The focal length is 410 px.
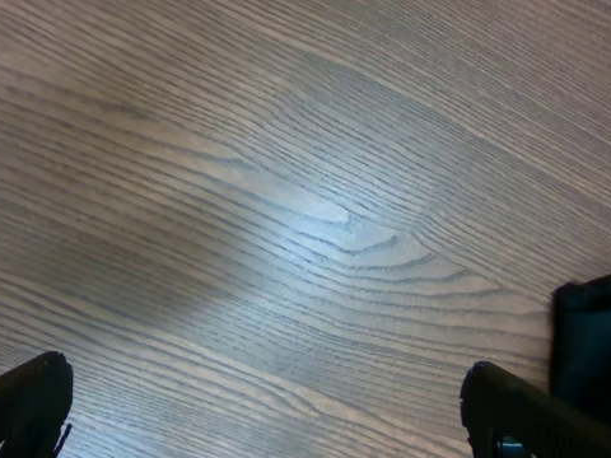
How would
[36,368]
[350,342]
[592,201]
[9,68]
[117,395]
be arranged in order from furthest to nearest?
[592,201], [350,342], [117,395], [9,68], [36,368]

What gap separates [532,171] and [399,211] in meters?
0.110

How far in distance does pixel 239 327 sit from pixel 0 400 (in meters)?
0.208

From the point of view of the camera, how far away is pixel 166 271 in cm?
25.7

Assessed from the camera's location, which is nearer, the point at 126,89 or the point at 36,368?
the point at 36,368

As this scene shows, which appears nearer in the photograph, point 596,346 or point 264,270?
point 264,270

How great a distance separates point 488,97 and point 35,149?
304mm

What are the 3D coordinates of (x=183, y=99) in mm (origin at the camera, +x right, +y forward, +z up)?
(-76, 253, 81)

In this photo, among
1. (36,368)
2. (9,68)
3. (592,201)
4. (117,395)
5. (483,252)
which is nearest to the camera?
(36,368)

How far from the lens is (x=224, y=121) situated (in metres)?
0.260

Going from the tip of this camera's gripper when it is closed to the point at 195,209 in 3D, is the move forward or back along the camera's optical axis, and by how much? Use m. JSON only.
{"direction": "forward", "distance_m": 0.164}

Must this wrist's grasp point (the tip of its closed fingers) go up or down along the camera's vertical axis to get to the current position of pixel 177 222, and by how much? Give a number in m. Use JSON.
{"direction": "up", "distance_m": 0.038}

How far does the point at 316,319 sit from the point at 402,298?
0.212ft

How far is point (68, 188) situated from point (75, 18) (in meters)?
0.102

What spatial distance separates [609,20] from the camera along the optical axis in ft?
1.070

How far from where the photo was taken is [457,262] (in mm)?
309

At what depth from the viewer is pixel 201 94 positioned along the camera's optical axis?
25.5 centimetres

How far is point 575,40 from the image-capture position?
320mm

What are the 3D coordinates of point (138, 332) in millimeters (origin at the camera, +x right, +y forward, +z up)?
(-107, 255, -66)

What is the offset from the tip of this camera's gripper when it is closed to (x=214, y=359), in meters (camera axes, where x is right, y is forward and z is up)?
(-0.051, 0.174, -0.052)

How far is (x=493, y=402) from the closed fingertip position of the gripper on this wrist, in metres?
0.048

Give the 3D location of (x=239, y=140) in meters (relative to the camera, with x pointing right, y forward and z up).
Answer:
(-0.042, 0.263, 0.057)

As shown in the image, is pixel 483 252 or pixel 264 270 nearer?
pixel 264 270

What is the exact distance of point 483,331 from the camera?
0.318 meters

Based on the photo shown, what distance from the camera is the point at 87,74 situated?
9.34 inches

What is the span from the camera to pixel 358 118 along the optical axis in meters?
0.282

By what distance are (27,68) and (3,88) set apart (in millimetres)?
18
